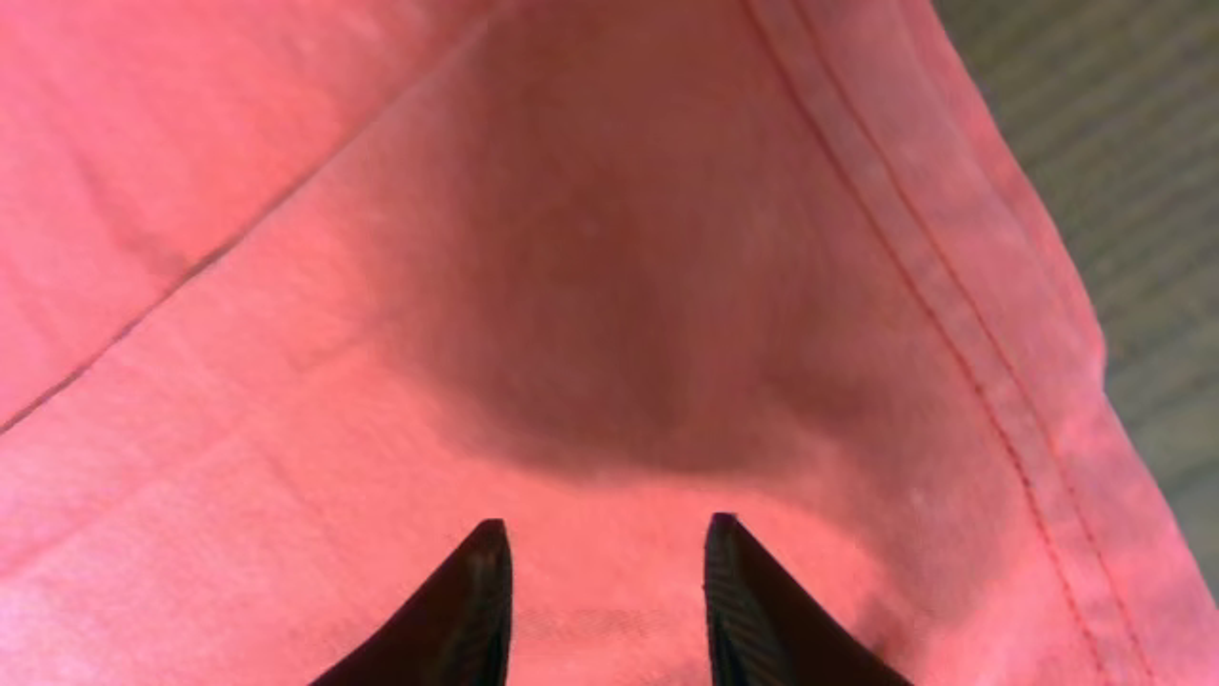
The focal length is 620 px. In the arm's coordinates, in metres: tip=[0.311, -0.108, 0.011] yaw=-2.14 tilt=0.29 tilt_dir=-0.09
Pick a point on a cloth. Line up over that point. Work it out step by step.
Cloth: at (557, 265)
Spot straight below the gripper: (620, 501)
Offset right in the image ≈ -0.011 m
Offset up in the image ≈ 0.045 m
Image right, in the arm's axes = (cos(yaw), sin(yaw)) = (cos(-2.14), sin(-2.14)) = (-0.539, -0.842)
Image up, in the arm's axes = (-sin(yaw), cos(yaw)) = (0.842, -0.539)
Move = offset right * image right + offset up * image up = -0.011 * (-0.539, -0.842) + 0.045 * (0.842, -0.539) = (0.044, -0.015) m
Goal = tip + move = (0.311, -0.108) + (0.044, -0.015) = (0.355, -0.123) m
Length of the move = sqrt(0.044^2 + (-0.015)^2) = 0.046 m
Already lined up (within 0.02 m)? 0.046 >= 0.02, so no
